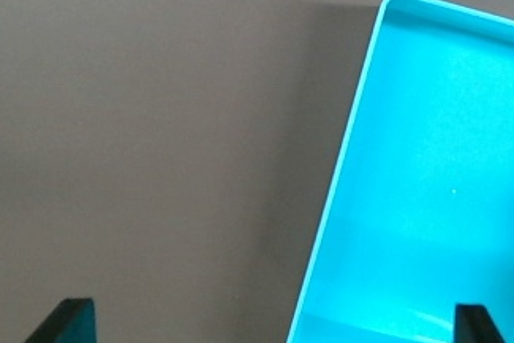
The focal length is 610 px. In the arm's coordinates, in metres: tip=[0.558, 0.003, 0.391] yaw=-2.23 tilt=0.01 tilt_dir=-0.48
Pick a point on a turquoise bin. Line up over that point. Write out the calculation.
Turquoise bin: at (503, 150)
Where the gripper would land: (304, 114)
Gap right in the picture ≈ 0.181 m
Gap up in the picture ≈ -0.036 m
Picture right, in the arm's axes = (cos(yaw), sin(yaw)) = (cos(-2.23), sin(-2.23)) = (-0.612, -0.790)
Picture up, in the arm's axes = (-sin(yaw), cos(yaw)) = (0.790, -0.612)
Move = gap right × picture right + gap up × picture up = 0.181 × (-0.612, -0.790) + (-0.036) × (0.790, -0.612) = (-0.139, -0.121) m
Target = tip + move = (0.558, 0.003) + (-0.139, -0.121) = (0.419, -0.118) m
Length of the move = √((-0.139)² + (-0.121)²) = 0.184 m
Lined up to begin with (within 0.02 m)? 0.184 ≥ 0.02, so no
